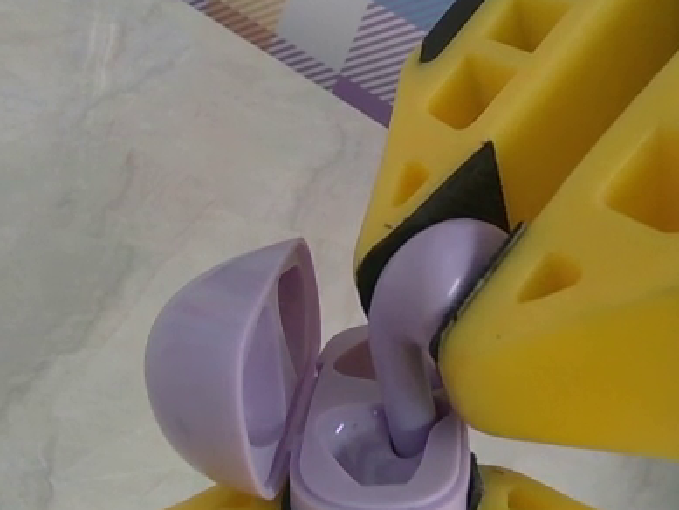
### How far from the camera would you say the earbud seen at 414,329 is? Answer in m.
0.072 m

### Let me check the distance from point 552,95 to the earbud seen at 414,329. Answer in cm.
3.3 cm

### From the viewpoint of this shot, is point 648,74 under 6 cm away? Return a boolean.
False

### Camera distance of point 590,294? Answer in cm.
6.0 cm

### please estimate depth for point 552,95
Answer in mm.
80 mm

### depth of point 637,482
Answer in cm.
44.3 cm

